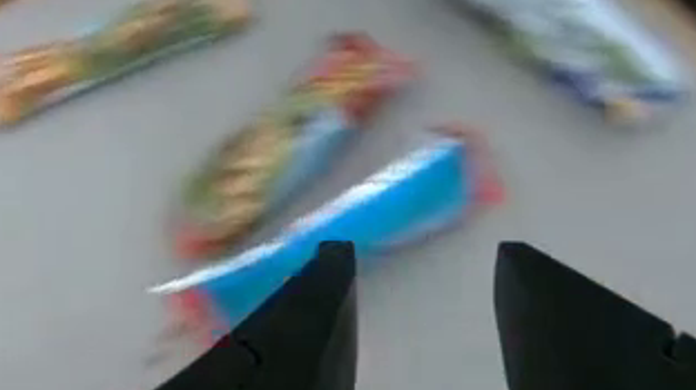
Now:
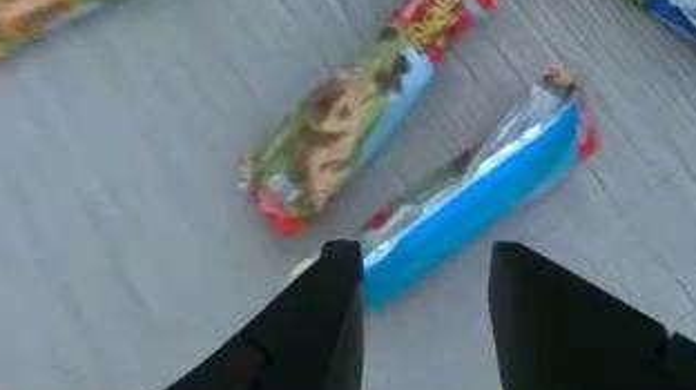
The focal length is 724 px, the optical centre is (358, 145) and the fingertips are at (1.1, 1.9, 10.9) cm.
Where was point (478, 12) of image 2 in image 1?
[392, 77]
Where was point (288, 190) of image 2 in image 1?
[203, 217]
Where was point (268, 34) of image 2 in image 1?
[220, 102]
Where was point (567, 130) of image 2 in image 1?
[454, 168]
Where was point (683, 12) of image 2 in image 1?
[581, 76]
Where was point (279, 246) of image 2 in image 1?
[188, 262]
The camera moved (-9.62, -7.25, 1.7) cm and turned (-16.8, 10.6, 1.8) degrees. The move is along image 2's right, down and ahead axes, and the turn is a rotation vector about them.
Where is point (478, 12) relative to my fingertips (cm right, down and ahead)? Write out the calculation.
In image 1: (392, 77)
Lens distortion: small
With the camera's turn undone = (392, 77) rotated by (16.8, -10.6, -1.8) degrees = (248, -151)
Disparity in x = 248 - 478 = -230 px
Pixels from centre = 248 - 358 = -110 px
Depth = (focal length * move right - pixels from centre * move ahead) / disparity = (724 * (-9.62) - (-110) * 1.7) / (-230) = (-6964.88 - (-187)) / (-230) = -6777.88 / (-230) = 29.5 cm
Right of the camera = (x - centre x) * depth / focal length = (478 - 358) * 29.5 / 724 = 4.9 cm
Down from the camera = (y - centre y) * depth / focal length = (12 - 145) * 29.5 / 724 = -5.4 cm
Offset = (right, down, depth) - fingertips = (4.9, -5.4, 29.5) - (1.1, 1.9, 10.9) = (3.8, -7.3, 18.6) cm
Is that point where the fingertips would close? no
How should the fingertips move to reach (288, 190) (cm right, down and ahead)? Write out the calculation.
In image 1: (203, 217)
Lens distortion: small
With the camera's turn undone = (203, 217) rotated by (16.8, -10.6, -1.8) degrees = (50, 7)
Disparity in x = 50 - 288 = -238 px
Pixels from centre = 50 - 358 = -308 px
Depth = (focal length * move right - pixels from centre * move ahead) / disparity = (724 * (-9.62) - (-308) * 1.7) / (-238) = (-6964.88 - (-523.6)) / (-238) = -6441.28 / (-238) = 27.1 cm
Right of the camera = (x - centre x) * depth / focal length = (288 - 358) * 27.1 / 724 = -2.6 cm
Down from the camera = (y - centre y) * depth / focal length = (190 - 145) * 27.1 / 724 = 1.7 cm
Offset = (right, down, depth) - fingertips = (-2.6, 1.7, 27.1) - (1.1, 1.9, 10.9) = (-3.7, -0.2, 16.2) cm
Is that point where the fingertips would close? no
